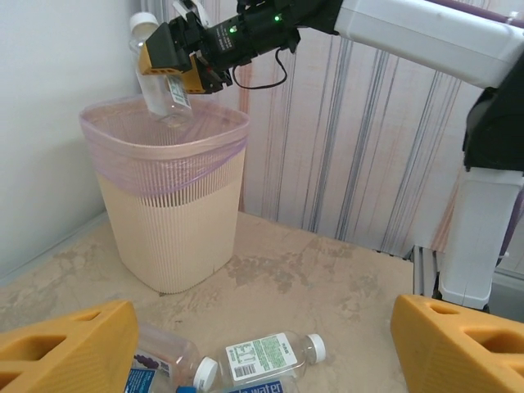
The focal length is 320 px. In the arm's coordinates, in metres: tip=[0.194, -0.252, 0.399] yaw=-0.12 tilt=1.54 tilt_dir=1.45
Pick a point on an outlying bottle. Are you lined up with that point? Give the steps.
Outlying bottle: pixel (166, 352)
Where the gripper would land if it went straight down: below the image
Offset right in the image ~ -0.109 m
Offset up in the image ~ 0.209 m
Image right, in the arm's axes = (cos(yaw), sin(yaw)) = (cos(-0.12), sin(-0.12)) = (0.993, -0.120)
Image up, in the arm's axes = (-sin(yaw), cos(yaw)) = (0.120, 0.993)
Move = offset right * image right + offset up * image up = -0.109 * (0.993, -0.120) + 0.209 * (0.120, 0.993) = (-0.083, 0.221) m
Goal = tip + move = (0.194, -0.252) + (-0.083, 0.221) = (0.111, -0.031) m
Length of the move = sqrt((-0.083)**2 + 0.221**2) = 0.236 m
Lined up (within 0.02 m)? 0.236 >= 0.02, so no
